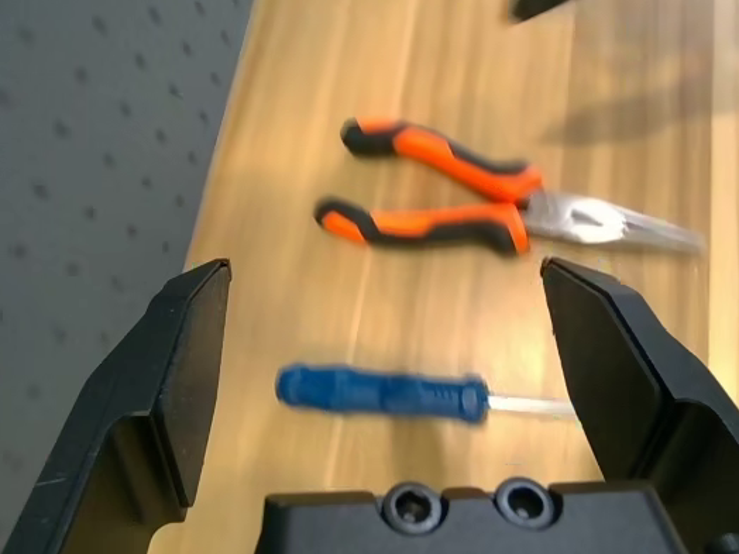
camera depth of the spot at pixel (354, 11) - 28.8 centimetres
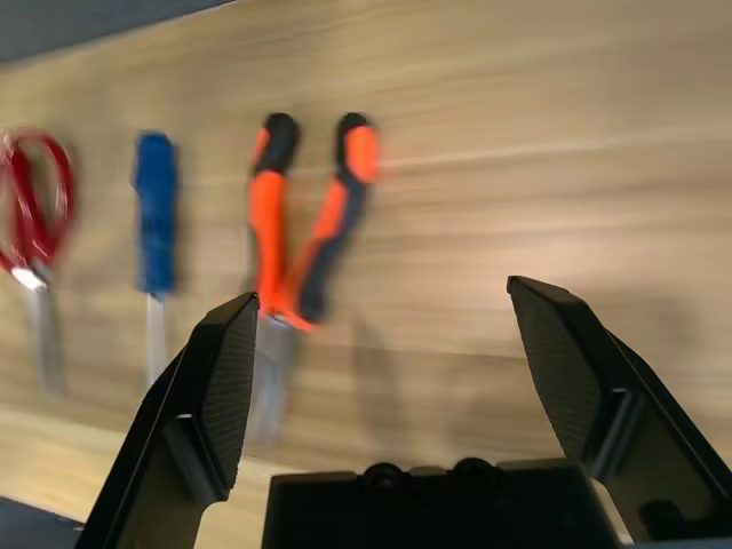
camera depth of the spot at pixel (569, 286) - 16.0 centimetres
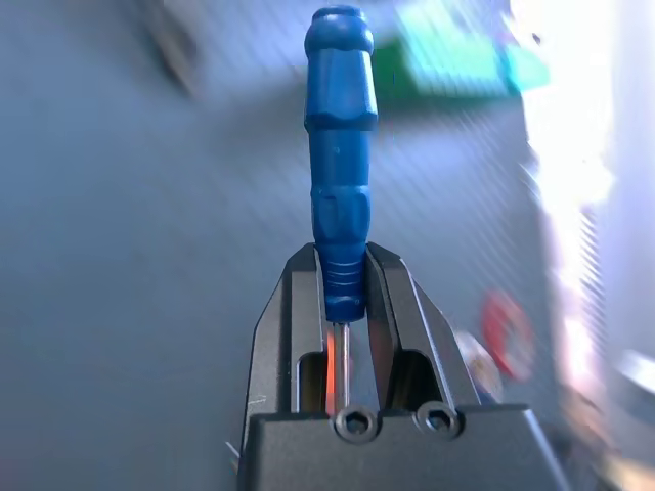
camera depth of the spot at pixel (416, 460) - 5.7 centimetres
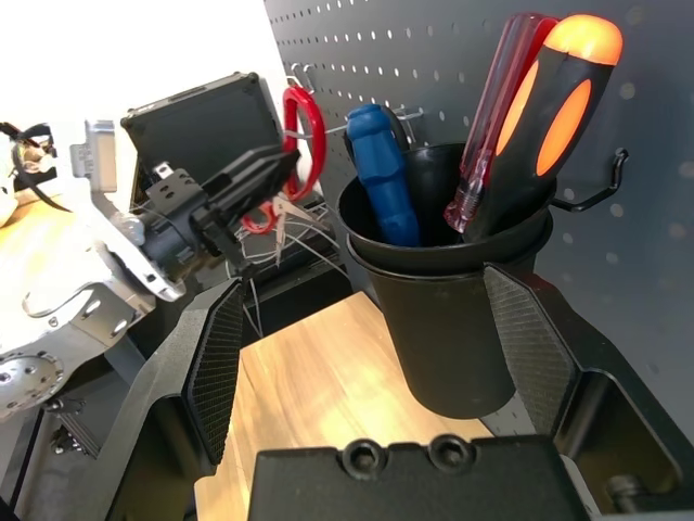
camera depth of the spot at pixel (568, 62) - 11.8 centimetres
